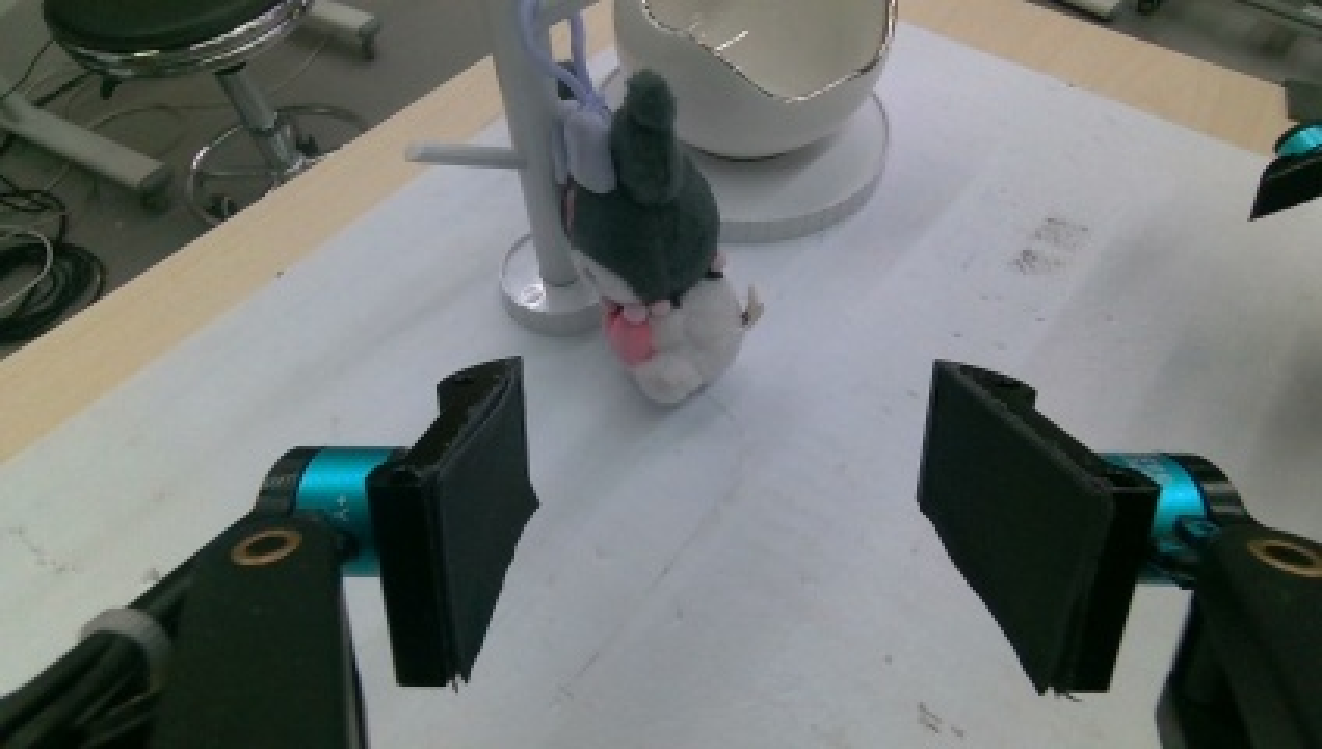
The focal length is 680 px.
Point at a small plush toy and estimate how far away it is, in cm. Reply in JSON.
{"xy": [640, 226], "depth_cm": 22.6}
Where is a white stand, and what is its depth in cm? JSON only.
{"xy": [547, 298], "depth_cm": 30.6}
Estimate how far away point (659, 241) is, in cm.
23.0
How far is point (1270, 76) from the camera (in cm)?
145.5
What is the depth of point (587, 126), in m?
0.218
